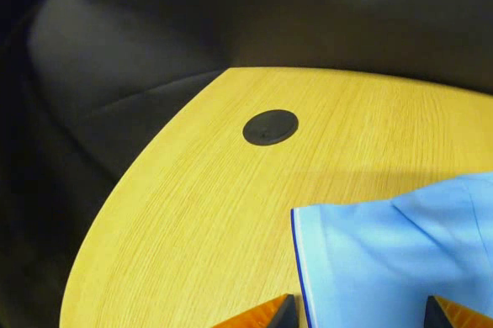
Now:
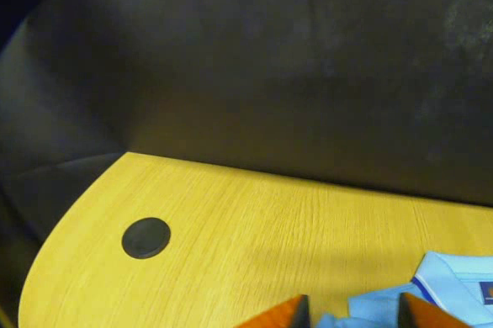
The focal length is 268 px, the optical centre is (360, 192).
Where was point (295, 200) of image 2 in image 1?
[420, 96]
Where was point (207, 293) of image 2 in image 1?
[348, 169]
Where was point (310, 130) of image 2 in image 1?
[435, 31]
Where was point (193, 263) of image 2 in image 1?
[329, 144]
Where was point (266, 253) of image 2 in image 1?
[403, 135]
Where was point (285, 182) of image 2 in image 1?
[405, 82]
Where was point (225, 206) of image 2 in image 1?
[352, 99]
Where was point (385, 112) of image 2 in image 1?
out of view
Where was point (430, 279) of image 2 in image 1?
out of view
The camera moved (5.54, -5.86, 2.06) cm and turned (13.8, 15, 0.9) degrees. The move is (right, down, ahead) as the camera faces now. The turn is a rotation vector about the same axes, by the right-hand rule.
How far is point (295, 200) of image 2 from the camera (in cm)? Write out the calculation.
Match in image 1: (420, 96)
Lens distortion: too large to triangulate
Depth by eye ≈ 27.2 cm
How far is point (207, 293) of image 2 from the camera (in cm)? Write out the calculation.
Match in image 1: (348, 169)
Lens distortion: too large to triangulate
Depth by eye ≈ 16.5 cm
